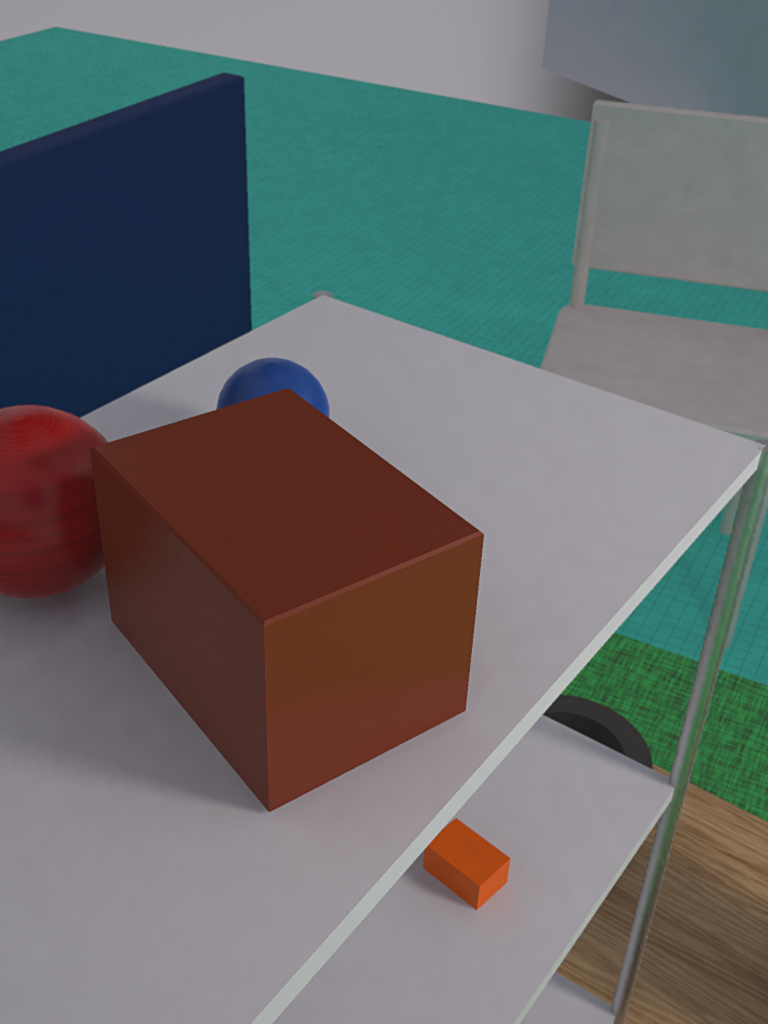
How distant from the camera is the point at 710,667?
49.8 centimetres

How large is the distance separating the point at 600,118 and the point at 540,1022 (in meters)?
1.76

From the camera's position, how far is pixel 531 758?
0.55m

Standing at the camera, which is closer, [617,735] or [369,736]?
[369,736]

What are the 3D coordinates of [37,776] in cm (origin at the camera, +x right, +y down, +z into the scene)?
(-8.7, 6.7, 29.1)

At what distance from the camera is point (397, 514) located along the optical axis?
0.29 metres

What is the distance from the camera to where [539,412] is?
455mm

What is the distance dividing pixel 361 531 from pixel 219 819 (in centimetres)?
7.8

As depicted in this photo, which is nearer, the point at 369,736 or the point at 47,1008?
the point at 47,1008

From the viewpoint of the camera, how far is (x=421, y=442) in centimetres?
43.3

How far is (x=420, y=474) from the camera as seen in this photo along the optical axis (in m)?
0.41

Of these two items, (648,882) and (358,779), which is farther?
(648,882)

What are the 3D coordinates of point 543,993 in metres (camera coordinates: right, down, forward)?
(0.090, 0.273, 0.657)

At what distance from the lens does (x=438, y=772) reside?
297 millimetres

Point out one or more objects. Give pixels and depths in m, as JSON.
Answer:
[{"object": "ball", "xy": [47, 502], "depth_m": 0.316}]

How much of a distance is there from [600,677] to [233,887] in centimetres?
65.7

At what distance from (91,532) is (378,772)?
0.10 metres

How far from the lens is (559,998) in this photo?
2.147 feet
